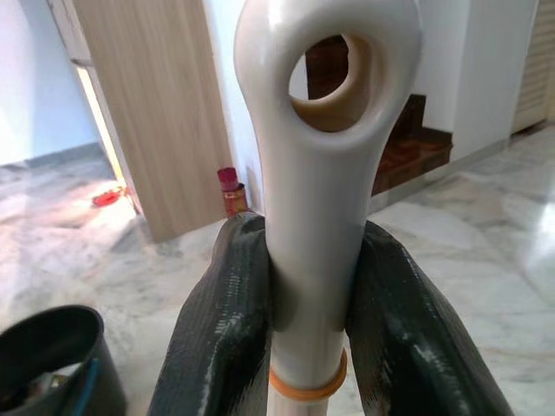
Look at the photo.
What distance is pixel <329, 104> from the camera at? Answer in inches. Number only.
2.8
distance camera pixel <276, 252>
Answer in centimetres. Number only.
7.2
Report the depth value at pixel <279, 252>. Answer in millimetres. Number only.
71
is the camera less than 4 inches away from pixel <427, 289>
Yes.
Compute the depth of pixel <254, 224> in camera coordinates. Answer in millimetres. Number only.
78
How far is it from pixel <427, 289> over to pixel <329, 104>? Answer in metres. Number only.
0.040
